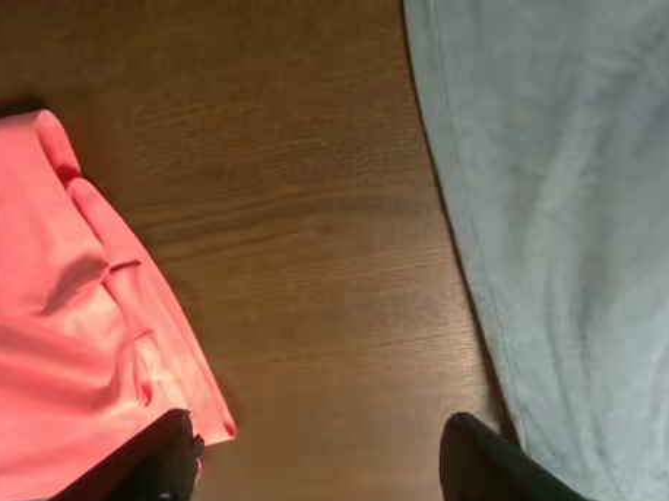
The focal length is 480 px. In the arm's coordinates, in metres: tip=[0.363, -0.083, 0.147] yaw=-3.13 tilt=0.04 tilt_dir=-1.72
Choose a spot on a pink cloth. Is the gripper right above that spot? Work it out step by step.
Pink cloth: at (27, 352)
Going straight down, the gripper lands at: (316, 214)
Error right in the image ≈ -0.148 m
Error up in the image ≈ -0.065 m
Image right, in the arm's axes = (cos(yaw), sin(yaw)) = (cos(-3.13), sin(-3.13)) = (-1.000, -0.012)
Image up, in the arm's axes = (-sin(yaw), cos(yaw)) = (0.012, -1.000)
Move = error right * image right + error up * image up = -0.148 * (-1.000, -0.012) + (-0.065) * (0.012, -1.000) = (0.147, 0.067) m
Goal = tip + move = (0.363, -0.083) + (0.147, 0.067) = (0.510, -0.016) m
Distance to move = sqrt(0.147^2 + 0.067^2) = 0.162 m
Lined up (within 0.02 m)? 0.162 >= 0.02, so no
